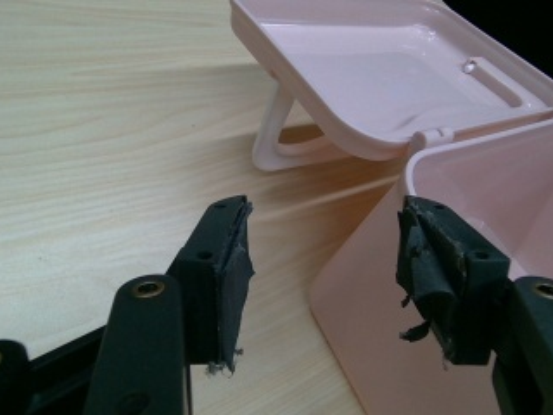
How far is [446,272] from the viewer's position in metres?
0.08

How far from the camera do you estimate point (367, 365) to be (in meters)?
0.20

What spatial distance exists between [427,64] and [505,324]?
11.22 inches

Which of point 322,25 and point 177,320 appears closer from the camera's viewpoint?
point 177,320

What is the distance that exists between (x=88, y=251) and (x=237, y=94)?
0.615 ft

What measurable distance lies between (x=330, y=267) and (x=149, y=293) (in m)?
0.15

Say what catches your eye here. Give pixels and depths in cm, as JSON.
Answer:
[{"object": "lid", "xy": [386, 78], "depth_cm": 26.7}]

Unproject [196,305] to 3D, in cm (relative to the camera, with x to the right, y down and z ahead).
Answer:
(-1.6, 1.9, 7.5)

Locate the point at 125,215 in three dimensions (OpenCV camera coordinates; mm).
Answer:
(-96, 5, 243)

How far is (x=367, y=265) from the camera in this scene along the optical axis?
0.601 feet

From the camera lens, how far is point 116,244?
23.0cm

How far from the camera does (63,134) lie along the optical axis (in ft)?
0.86

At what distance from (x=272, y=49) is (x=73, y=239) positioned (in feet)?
0.52

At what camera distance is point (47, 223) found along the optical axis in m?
0.23

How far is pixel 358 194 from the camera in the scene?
1.030ft

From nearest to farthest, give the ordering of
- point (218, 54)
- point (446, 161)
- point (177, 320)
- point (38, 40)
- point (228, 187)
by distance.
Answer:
1. point (177, 320)
2. point (446, 161)
3. point (228, 187)
4. point (38, 40)
5. point (218, 54)

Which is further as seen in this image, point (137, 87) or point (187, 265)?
point (137, 87)

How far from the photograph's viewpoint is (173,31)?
1.186ft
